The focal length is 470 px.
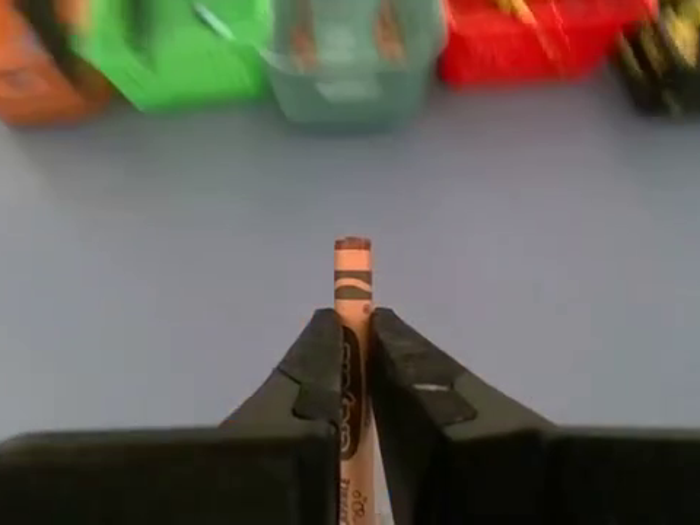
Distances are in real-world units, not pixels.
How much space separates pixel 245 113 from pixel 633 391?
27.0cm

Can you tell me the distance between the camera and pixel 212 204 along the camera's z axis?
28.2 cm

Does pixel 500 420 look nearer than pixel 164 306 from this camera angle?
Yes

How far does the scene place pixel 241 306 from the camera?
0.250 m

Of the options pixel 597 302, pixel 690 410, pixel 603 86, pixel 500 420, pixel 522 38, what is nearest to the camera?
pixel 500 420

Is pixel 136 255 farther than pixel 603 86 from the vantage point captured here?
No

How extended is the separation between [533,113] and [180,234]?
231mm

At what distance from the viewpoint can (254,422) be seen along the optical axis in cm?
5.9

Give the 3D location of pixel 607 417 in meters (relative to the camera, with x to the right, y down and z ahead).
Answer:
(0.115, 0.070, 0.223)

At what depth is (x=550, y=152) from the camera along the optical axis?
29.5 centimetres

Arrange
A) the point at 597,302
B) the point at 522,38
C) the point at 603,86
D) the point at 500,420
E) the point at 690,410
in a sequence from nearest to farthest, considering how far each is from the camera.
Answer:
the point at 500,420
the point at 690,410
the point at 597,302
the point at 522,38
the point at 603,86

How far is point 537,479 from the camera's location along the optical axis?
0.042m

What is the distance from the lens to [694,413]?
0.224m

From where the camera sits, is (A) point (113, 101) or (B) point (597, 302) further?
(A) point (113, 101)

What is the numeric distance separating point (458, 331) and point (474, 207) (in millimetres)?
76

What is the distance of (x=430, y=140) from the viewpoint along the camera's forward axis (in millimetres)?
302

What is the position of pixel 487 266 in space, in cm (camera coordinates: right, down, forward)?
(7.2, 0.2, 26.0)

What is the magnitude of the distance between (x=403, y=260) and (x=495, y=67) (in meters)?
0.136

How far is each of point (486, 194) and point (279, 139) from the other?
0.433 ft

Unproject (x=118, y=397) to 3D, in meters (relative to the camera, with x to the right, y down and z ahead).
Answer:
(-0.115, 0.067, 0.228)

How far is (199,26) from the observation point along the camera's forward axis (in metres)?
0.352

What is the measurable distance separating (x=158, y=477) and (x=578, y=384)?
0.233 metres

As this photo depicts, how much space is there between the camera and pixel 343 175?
290 millimetres
